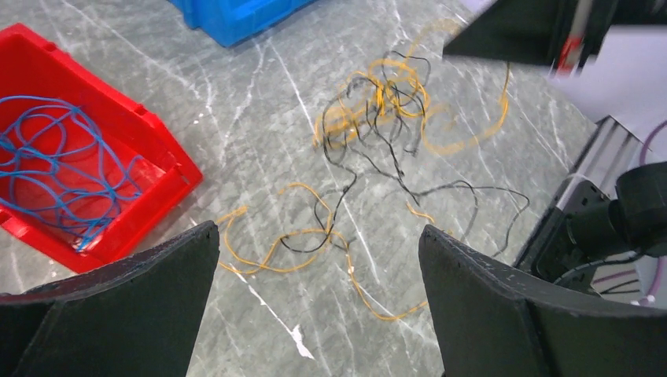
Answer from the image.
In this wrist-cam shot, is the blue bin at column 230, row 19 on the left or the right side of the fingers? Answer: Left.
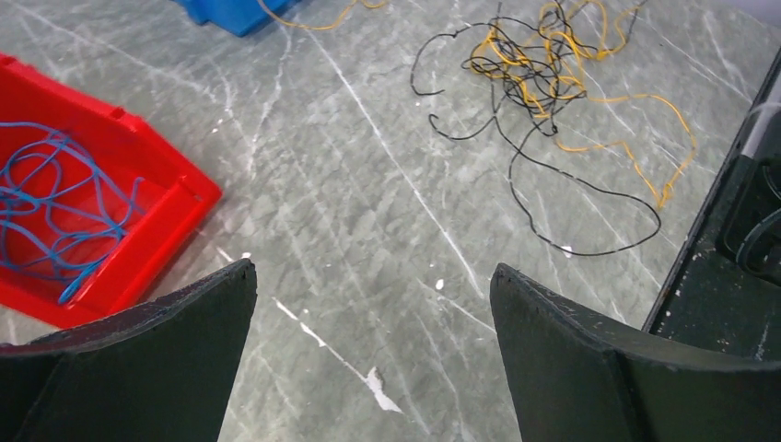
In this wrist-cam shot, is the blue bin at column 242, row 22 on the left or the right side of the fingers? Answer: Left.
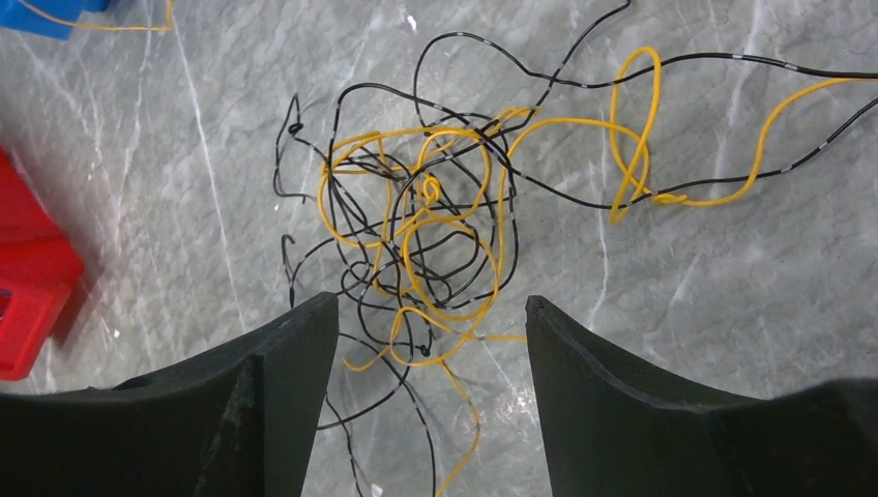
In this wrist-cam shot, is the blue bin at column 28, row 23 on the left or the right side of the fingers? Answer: Left.
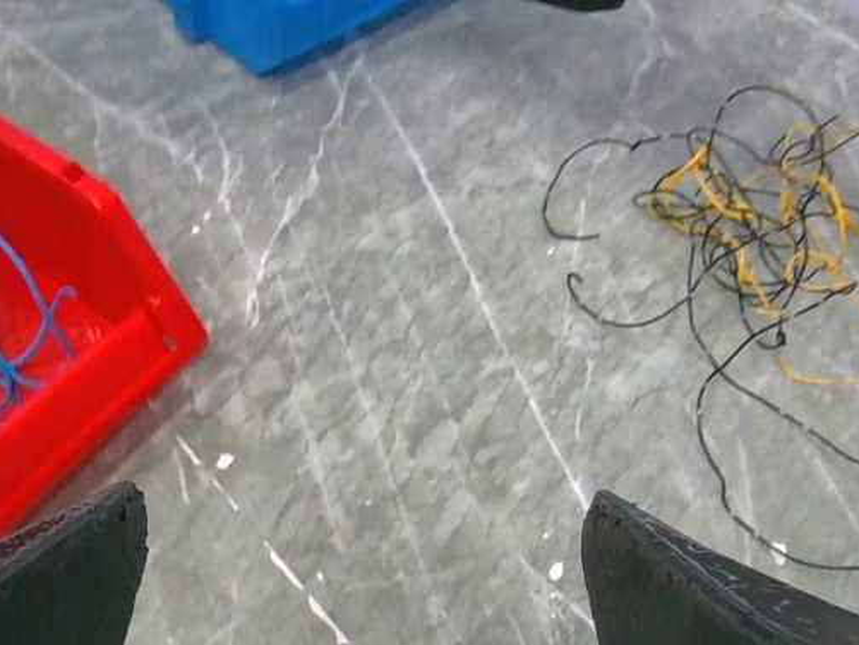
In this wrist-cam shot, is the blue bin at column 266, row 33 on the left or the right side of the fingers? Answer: Left.
